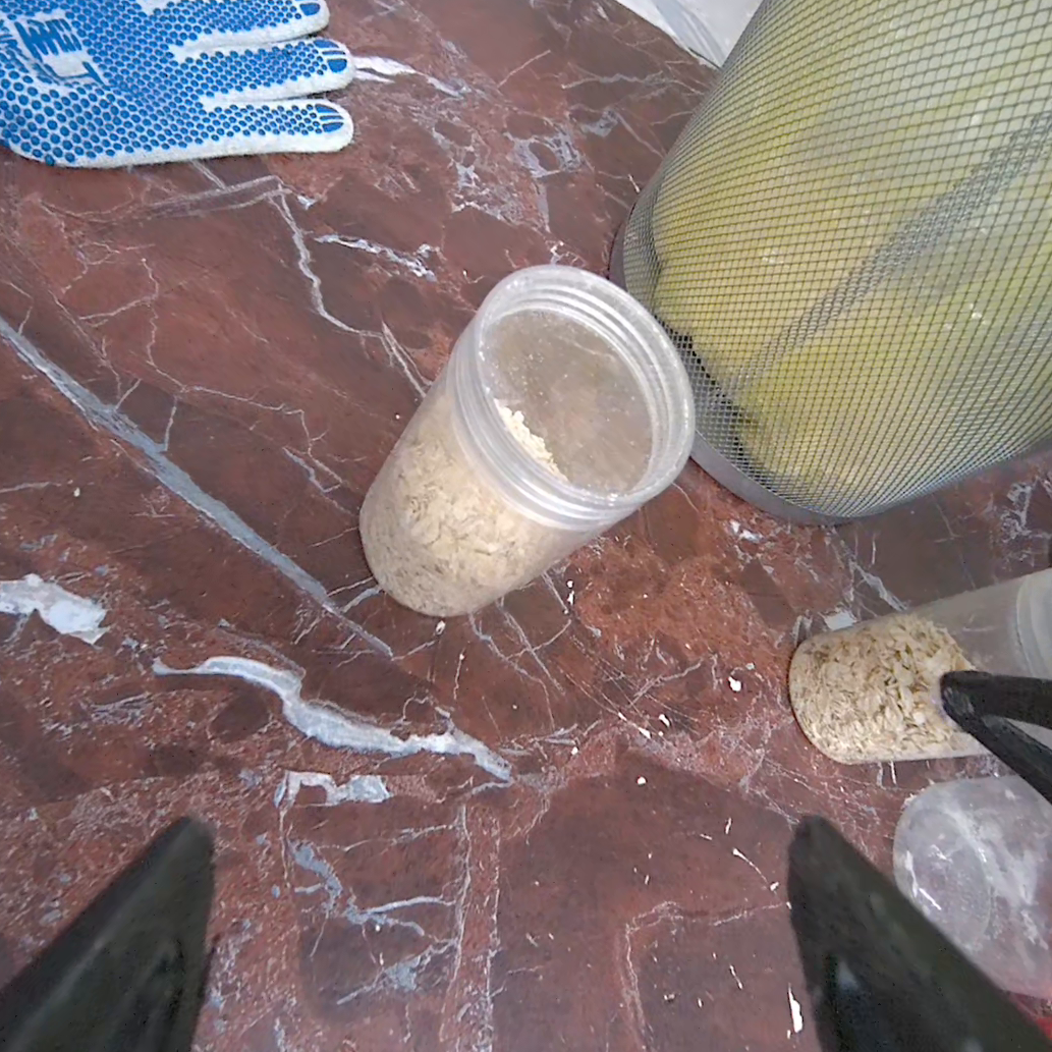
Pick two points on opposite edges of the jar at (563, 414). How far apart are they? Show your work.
True size ≈ 11.9 cm
Endpoints: (443, 615), (632, 299)
Apparent size = √((632 - 443)² + (615 - 299)²) = 368 px
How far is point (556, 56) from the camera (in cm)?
42.6
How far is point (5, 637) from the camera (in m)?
0.206
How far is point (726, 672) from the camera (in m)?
0.306
